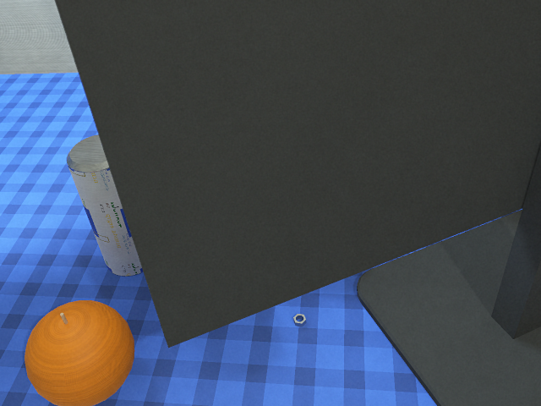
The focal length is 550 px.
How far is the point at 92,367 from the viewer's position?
0.389 metres

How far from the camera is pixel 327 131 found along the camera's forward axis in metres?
0.271

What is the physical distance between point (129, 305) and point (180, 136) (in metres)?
0.307

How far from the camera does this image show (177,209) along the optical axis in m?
0.261

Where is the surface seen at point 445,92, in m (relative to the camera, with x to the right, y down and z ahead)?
(0.091, -0.057, 0.289)

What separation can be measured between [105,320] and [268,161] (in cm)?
21.6

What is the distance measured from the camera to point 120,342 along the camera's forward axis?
0.408 metres

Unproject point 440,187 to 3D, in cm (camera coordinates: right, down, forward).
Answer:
(10.1, -0.9, 33.3)

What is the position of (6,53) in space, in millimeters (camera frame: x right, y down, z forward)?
(-731, -413, 1517)

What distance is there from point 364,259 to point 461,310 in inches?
6.46

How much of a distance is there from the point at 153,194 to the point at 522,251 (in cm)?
27.4

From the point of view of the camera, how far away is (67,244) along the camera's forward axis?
574 mm

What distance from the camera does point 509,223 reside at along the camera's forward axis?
1.757ft

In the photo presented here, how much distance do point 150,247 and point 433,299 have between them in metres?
0.290

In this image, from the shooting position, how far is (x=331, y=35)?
0.241m

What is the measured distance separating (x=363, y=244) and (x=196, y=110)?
5.83 inches

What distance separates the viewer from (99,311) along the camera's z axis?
41.4 cm

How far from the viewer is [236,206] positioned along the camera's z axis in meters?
0.275
